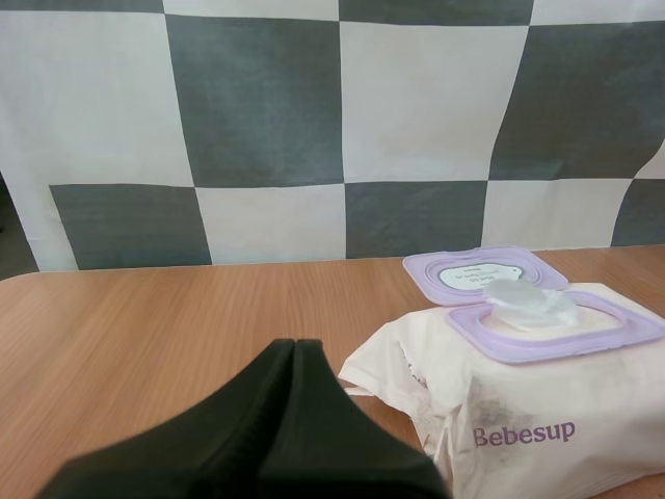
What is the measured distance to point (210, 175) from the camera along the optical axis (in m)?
0.42

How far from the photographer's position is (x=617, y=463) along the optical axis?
187 millimetres

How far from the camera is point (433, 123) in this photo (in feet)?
1.32

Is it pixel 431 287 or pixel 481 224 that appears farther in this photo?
pixel 481 224

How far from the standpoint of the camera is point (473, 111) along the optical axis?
390mm

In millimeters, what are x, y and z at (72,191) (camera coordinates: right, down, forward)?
(-283, -60, 422)

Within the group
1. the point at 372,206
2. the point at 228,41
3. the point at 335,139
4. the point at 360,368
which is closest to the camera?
the point at 360,368

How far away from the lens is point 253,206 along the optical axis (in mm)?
439

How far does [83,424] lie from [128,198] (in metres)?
0.24

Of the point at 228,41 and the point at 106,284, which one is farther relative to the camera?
the point at 106,284

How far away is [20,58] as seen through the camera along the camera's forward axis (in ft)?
1.19

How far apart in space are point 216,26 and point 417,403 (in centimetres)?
35.0

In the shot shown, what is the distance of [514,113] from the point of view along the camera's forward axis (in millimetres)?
388

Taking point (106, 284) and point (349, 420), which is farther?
point (106, 284)

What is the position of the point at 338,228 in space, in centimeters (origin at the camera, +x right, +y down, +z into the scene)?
(-0.2, -2.3, 45.4)

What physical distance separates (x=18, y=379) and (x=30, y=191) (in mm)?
211

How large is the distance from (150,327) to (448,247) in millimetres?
324

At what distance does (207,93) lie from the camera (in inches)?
15.06

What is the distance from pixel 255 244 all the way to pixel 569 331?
13.01 inches

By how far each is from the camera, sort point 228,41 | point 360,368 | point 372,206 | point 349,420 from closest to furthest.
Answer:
point 349,420 → point 360,368 → point 228,41 → point 372,206

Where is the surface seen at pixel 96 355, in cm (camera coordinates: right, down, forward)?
(-20.2, 8.8, 33.1)

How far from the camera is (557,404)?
193 mm

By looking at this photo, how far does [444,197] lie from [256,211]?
20.7 centimetres
